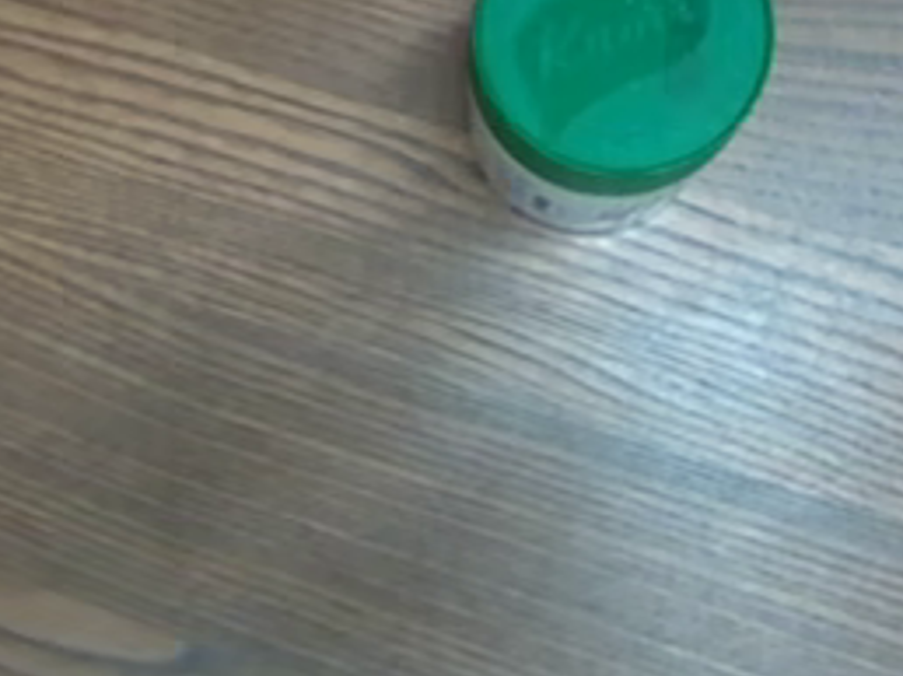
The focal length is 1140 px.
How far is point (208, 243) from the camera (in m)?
0.33
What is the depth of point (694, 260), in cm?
32.2
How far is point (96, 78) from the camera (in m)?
0.34
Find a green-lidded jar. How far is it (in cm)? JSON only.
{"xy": [621, 40], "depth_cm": 24.4}
